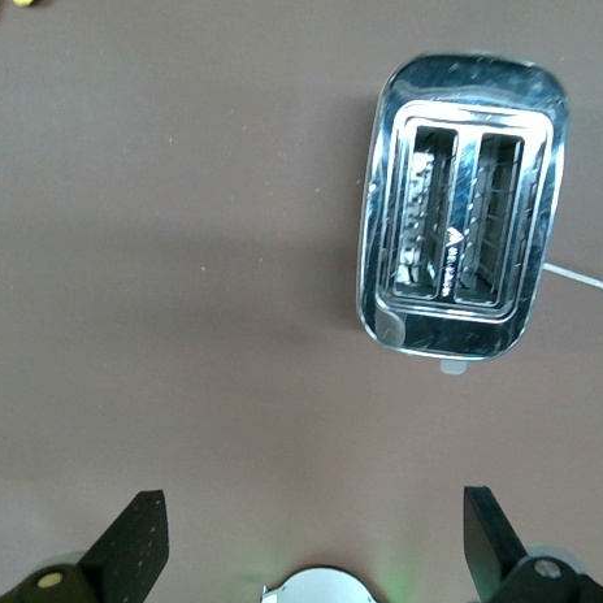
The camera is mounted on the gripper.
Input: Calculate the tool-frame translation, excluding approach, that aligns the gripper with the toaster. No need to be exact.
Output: 11 cm to the right; 12 cm up
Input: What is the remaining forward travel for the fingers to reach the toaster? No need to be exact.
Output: 26 cm
